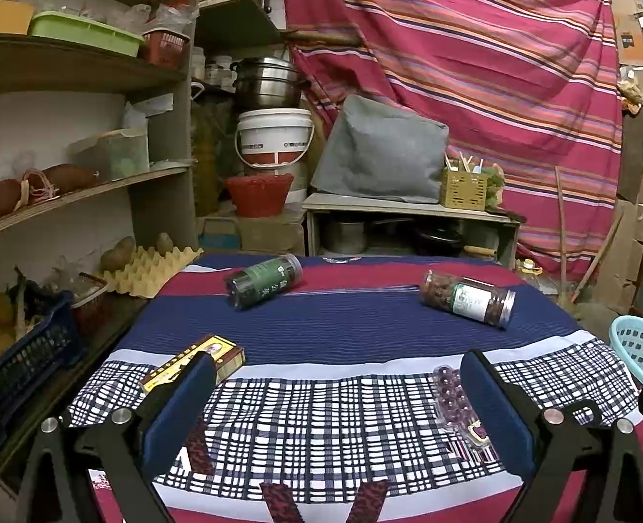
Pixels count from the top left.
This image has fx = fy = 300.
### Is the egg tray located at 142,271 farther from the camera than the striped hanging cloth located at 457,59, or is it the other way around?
the striped hanging cloth

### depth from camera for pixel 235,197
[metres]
0.925 m

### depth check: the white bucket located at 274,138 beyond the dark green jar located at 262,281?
yep

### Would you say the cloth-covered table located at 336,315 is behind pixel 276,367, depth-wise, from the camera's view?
yep

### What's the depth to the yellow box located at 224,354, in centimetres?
32.0 cm

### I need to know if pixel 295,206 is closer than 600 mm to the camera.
nope

